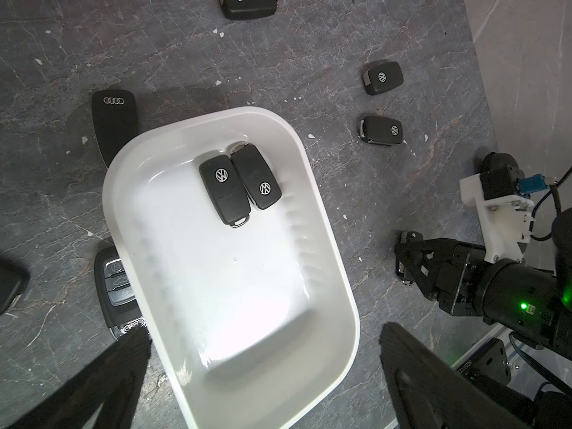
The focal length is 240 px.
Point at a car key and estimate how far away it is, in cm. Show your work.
Location: (256, 176)
Endpoints: (238, 144), (272, 204)
Span in pixels = sqrt((272 - 238)^2 + (204 - 144)^2) = 69 px
Actual span ≈ 6.9 cm
Distance = focal length * actual span / span in pixels = 240 * 6.9 / 69 = 24.0 cm
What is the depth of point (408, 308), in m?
0.34
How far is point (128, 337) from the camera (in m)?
0.09
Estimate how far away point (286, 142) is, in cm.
22.1
